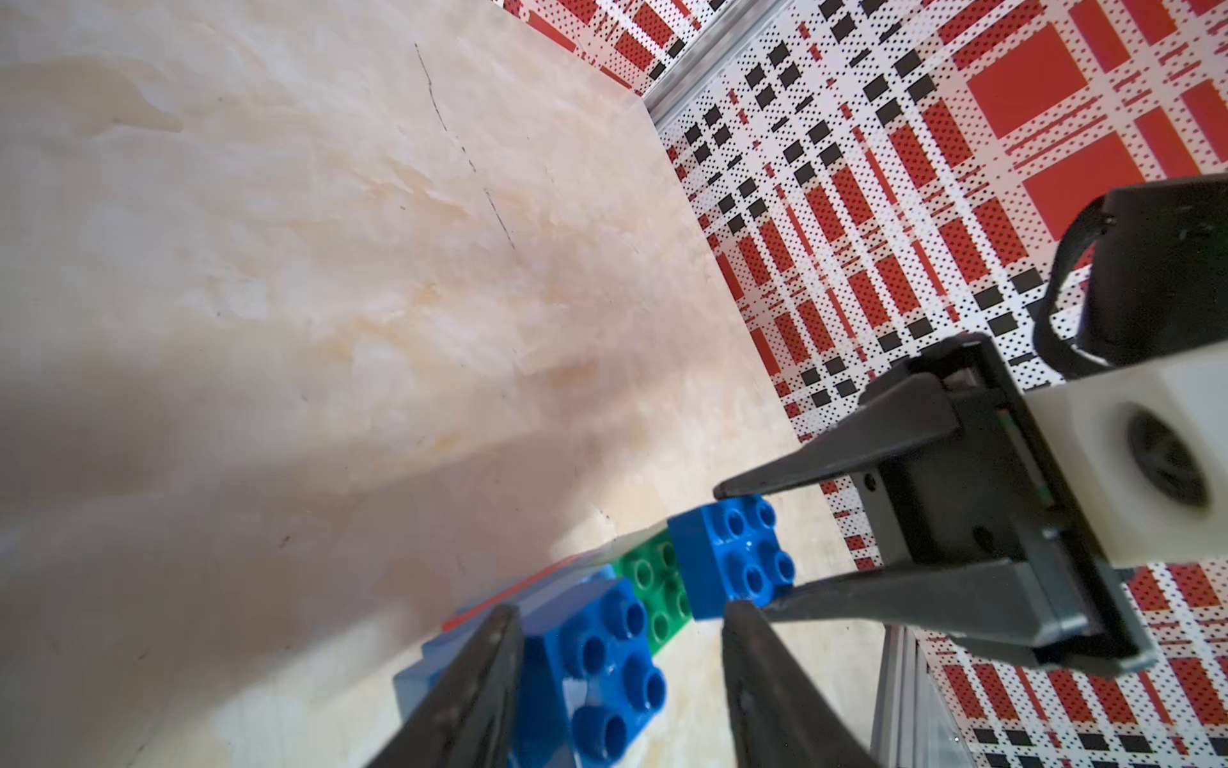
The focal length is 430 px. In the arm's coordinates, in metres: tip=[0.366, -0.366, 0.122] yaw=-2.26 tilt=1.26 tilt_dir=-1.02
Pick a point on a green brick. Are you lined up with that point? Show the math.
Green brick: at (645, 566)
Spot straight below the gripper: (576, 631)
Error right in the picture ~ 0.041 m
Error up in the picture ~ 0.024 m
Picture right, in the arm's axes = (cos(yaw), sin(yaw)) = (cos(-2.26), sin(-2.26)) = (-0.636, -0.772)
Picture up, in the arm's axes = (-sin(yaw), cos(yaw)) = (0.772, -0.636)
Move = error right * picture right + error up * picture up = 0.041 * (-0.636, -0.772) + 0.024 * (0.772, -0.636) = (-0.008, -0.047) m
Target = tip + move = (0.366, -0.366) + (-0.008, -0.047) = (0.358, -0.413) m
Length of the move = sqrt((-0.008)**2 + (-0.047)**2) = 0.048 m
Lined up (within 0.02 m)? 0.048 >= 0.02, so no
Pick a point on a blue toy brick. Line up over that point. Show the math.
Blue toy brick: at (735, 564)
Spot straight below the gripper: (576, 631)
Error right in the picture ~ 0.053 m
Error up in the picture ~ 0.022 m
Picture right, in the arm's axes = (cos(yaw), sin(yaw)) = (cos(-2.26), sin(-2.26)) = (-0.636, -0.772)
Picture up, in the arm's axes = (-sin(yaw), cos(yaw)) = (0.772, -0.636)
Move = error right * picture right + error up * picture up = 0.053 * (-0.636, -0.772) + 0.022 * (0.772, -0.636) = (-0.017, -0.055) m
Target = tip + move = (0.366, -0.366) + (-0.017, -0.055) = (0.349, -0.421) m
Length of the move = sqrt((-0.017)**2 + (-0.055)**2) = 0.058 m
Lined up before the move (within 0.02 m)? 0.058 >= 0.02, so no
